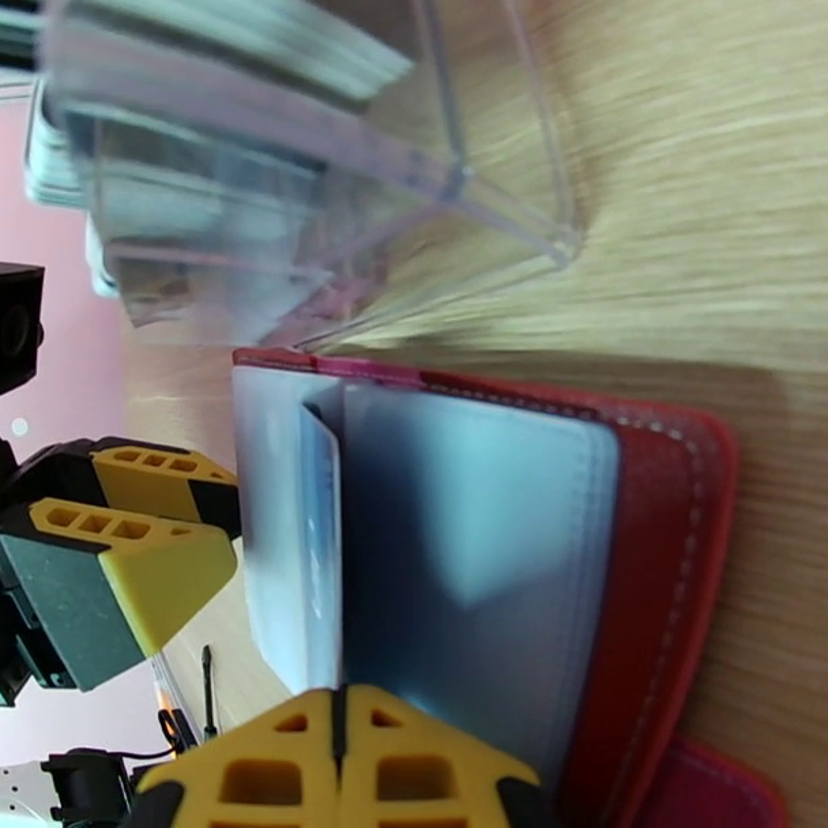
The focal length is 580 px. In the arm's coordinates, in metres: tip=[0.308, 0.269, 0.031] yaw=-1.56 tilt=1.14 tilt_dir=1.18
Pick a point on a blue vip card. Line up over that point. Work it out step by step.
Blue vip card: at (320, 486)
Where the gripper would land: (426, 688)
Offset right in the picture ≈ -0.034 m
Offset up in the picture ≈ 0.032 m
Picture right, in the arm's axes = (cos(yaw), sin(yaw)) = (cos(-1.56), sin(-1.56)) = (0.011, -1.000)
Picture up, in the arm's axes = (-sin(yaw), cos(yaw)) = (1.000, 0.011)
Move = offset right × picture right + offset up × picture up = -0.034 × (0.011, -1.000) + 0.032 × (1.000, 0.011) = (0.032, 0.034) m
New position = tip + move = (0.308, 0.269) + (0.032, 0.034) = (0.340, 0.303) m
Length of the move = √(0.032² + 0.034²) = 0.047 m
Already lined up (within 0.02 m)? 0.047 ≥ 0.02, so no
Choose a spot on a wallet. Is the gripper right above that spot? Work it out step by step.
Wallet: at (501, 553)
Where the gripper would land: (426, 688)
Offset right in the picture ≈ 0.017 m
Offset up in the picture ≈ 0.032 m
Picture right, in the arm's axes = (cos(yaw), sin(yaw)) = (cos(-1.56), sin(-1.56)) = (0.011, -1.000)
Picture up, in the arm's axes = (-sin(yaw), cos(yaw)) = (1.000, 0.011)
Move = offset right × picture right + offset up × picture up = 0.017 × (0.011, -1.000) + 0.032 × (1.000, 0.011) = (0.032, -0.017) m
New position = tip + move = (0.308, 0.269) + (0.032, -0.017) = (0.340, 0.252) m
Length of the move = √(0.032² + (-0.017)²) = 0.036 m
Lined up (within 0.02 m)? 0.036 ≥ 0.02, so no
